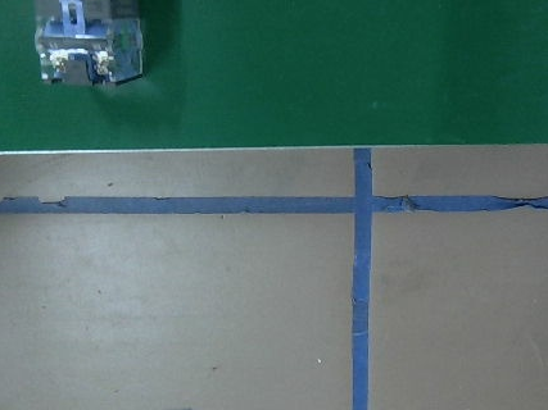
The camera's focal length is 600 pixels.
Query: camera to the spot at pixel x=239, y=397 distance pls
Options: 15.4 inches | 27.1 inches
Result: 15.4 inches
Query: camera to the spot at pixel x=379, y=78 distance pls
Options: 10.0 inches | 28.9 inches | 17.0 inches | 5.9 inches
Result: 10.0 inches
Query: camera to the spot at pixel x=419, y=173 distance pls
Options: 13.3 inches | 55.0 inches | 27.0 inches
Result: 13.3 inches
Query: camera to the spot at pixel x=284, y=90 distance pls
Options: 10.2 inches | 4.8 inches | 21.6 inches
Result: 10.2 inches
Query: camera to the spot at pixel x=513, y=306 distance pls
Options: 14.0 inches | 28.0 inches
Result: 14.0 inches
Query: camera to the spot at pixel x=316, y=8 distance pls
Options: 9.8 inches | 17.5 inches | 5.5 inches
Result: 9.8 inches
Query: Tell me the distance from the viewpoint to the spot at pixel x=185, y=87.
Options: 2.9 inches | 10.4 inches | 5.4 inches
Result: 10.4 inches
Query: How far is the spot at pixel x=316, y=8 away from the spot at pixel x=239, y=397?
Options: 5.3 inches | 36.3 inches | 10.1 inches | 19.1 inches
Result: 10.1 inches
